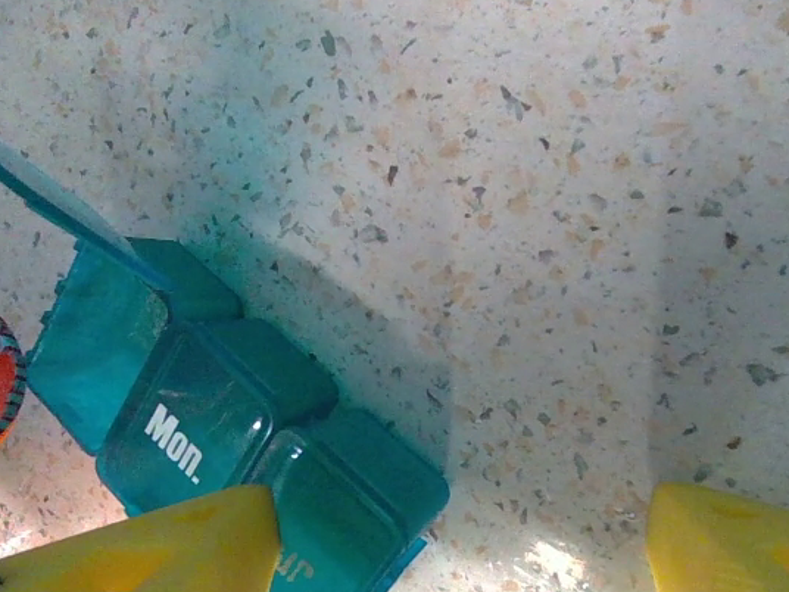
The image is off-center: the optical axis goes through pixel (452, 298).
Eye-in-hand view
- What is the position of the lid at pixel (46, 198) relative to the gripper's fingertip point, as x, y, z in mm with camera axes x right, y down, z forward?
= (-66, -51, -2)
